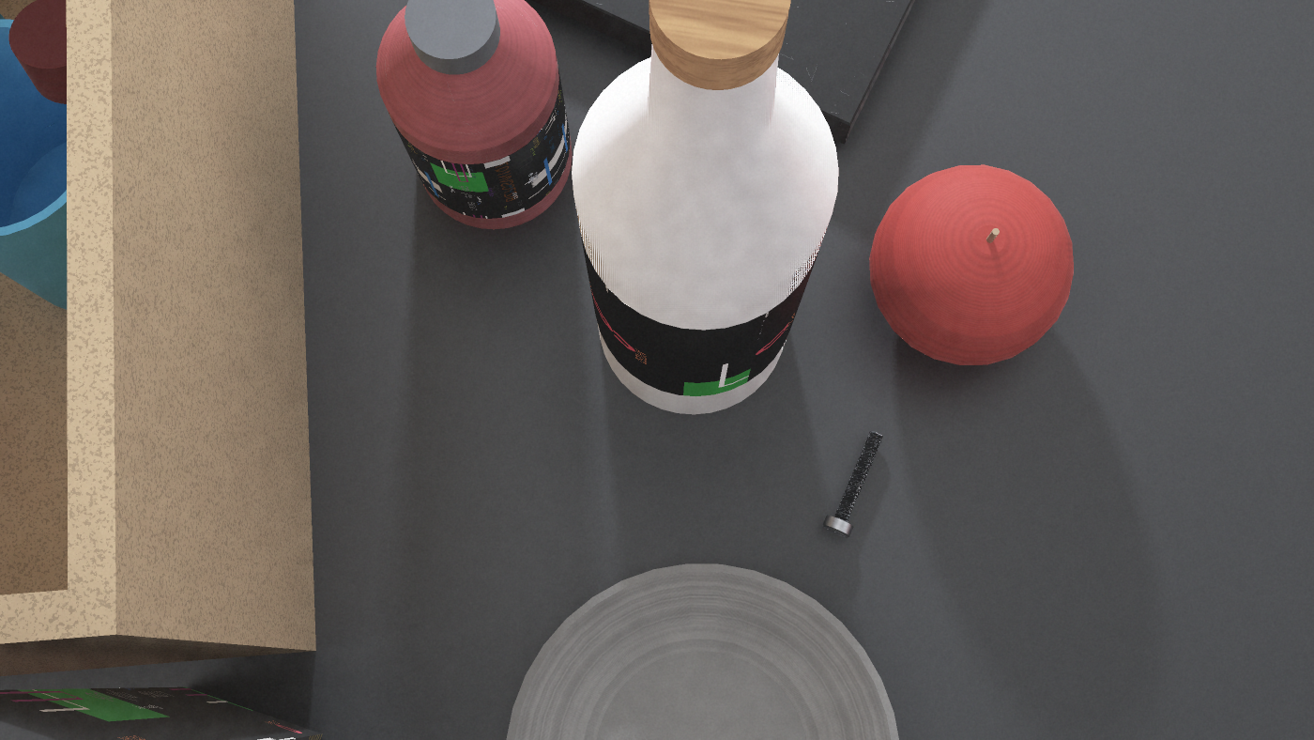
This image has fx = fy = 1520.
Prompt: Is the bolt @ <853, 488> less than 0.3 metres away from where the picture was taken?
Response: no

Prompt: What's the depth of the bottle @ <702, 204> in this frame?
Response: It's 0.392 metres away.

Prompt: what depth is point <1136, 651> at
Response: 0.588 metres or so.

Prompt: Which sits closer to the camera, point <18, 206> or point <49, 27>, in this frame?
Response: The closer one is point <49, 27>.

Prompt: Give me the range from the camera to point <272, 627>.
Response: It's 0.526 metres away.

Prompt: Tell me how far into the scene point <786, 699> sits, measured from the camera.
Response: Roughly 0.581 metres from the viewpoint.

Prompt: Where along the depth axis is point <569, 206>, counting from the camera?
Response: Around 0.625 metres.

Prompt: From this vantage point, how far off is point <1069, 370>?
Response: Roughly 0.610 metres.

